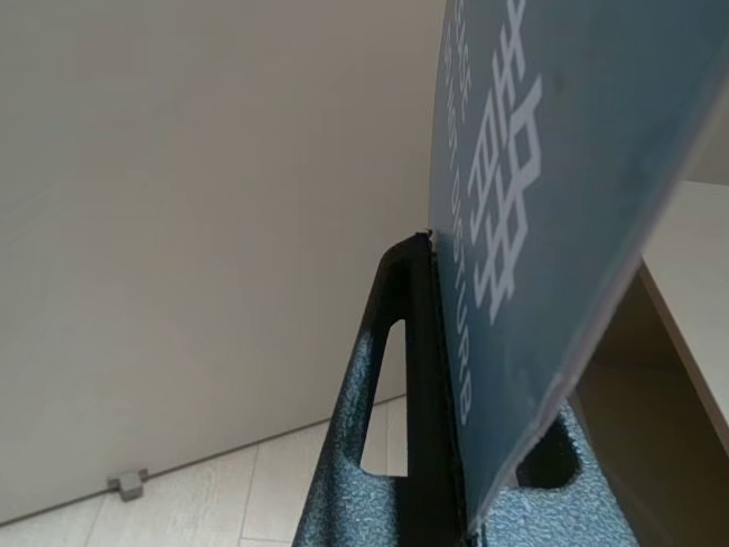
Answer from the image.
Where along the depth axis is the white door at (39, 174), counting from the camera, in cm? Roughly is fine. 70 centimetres.
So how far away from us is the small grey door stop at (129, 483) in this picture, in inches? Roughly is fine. 37 inches.
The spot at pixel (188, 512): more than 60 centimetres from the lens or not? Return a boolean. True
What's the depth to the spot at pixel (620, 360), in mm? 1098 millimetres.
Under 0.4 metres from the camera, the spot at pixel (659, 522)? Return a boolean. False
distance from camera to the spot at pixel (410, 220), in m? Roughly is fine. 0.94 metres.
